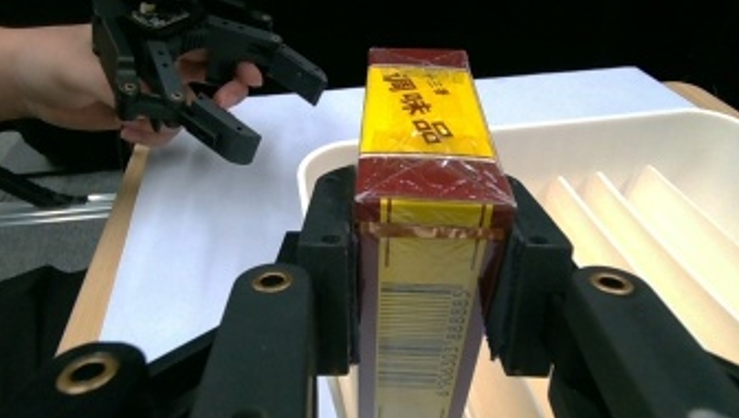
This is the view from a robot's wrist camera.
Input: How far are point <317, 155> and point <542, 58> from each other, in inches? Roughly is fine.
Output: 34 inches
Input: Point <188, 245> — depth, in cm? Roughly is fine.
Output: 31 centimetres
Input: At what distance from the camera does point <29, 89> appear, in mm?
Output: 292 millimetres
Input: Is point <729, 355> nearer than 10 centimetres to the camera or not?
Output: No
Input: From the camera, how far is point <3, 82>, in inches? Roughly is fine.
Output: 12 inches
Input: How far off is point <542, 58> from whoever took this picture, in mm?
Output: 953 millimetres
